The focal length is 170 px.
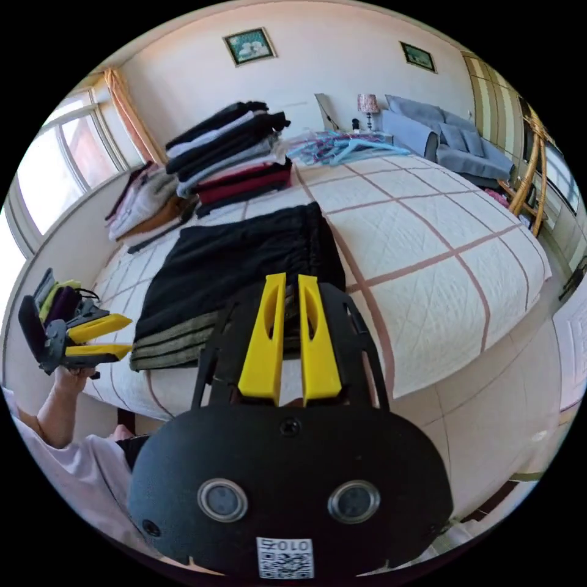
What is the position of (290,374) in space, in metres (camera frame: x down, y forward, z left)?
(0.087, 0.190, 0.005)

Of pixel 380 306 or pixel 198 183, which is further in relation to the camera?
pixel 198 183

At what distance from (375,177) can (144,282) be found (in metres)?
0.751

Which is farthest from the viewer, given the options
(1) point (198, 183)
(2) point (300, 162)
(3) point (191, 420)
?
(2) point (300, 162)

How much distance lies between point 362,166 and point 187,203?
68.7 centimetres

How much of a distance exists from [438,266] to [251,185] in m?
0.513

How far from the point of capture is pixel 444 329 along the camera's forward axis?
0.548ft

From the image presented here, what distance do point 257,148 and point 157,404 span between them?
0.606 meters

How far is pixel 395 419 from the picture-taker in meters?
0.045

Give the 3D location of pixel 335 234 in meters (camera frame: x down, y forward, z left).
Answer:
(-0.117, 0.285, -0.074)

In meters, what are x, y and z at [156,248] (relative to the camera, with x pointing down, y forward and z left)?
(-0.189, 0.485, 0.502)

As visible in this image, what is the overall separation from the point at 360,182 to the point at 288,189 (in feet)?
0.703

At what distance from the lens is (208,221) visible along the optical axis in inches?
18.50

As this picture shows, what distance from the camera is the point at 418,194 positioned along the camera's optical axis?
1.040ft

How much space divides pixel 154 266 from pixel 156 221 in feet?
0.713

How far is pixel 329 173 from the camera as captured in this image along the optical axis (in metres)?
0.477

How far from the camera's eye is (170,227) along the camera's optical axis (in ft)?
1.680

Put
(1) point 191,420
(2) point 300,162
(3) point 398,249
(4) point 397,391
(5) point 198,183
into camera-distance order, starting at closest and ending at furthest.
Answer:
(1) point 191,420, (4) point 397,391, (3) point 398,249, (5) point 198,183, (2) point 300,162

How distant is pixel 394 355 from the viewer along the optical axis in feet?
0.578

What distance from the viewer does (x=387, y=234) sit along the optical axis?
258 mm

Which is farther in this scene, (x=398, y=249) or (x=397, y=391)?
(x=398, y=249)

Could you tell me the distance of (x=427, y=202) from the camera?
29.1cm
